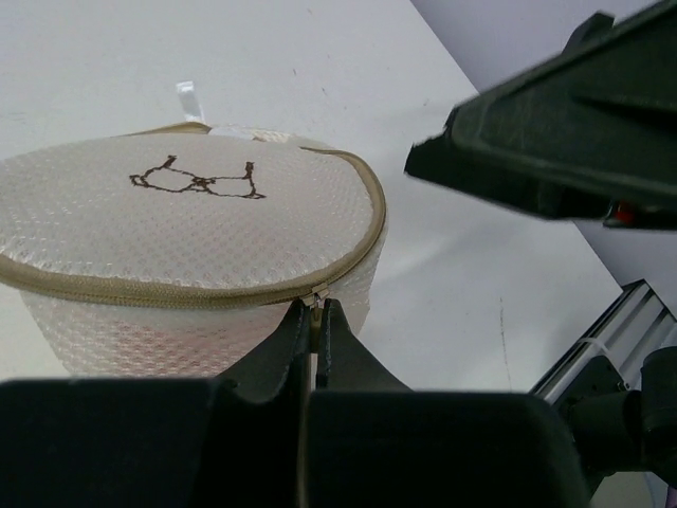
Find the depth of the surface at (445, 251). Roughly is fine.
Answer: Roughly 42 centimetres.
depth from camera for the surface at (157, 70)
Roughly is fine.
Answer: It's about 37 centimetres away.
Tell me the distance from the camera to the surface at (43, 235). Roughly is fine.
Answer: The depth is 12 centimetres.
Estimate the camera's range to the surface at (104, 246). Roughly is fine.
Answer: 12 centimetres from the camera.
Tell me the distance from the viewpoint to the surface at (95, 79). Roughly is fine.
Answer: Approximately 34 centimetres.
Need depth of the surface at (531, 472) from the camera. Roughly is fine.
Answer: Roughly 3 centimetres.
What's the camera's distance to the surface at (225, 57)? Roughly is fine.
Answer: Its depth is about 41 centimetres.
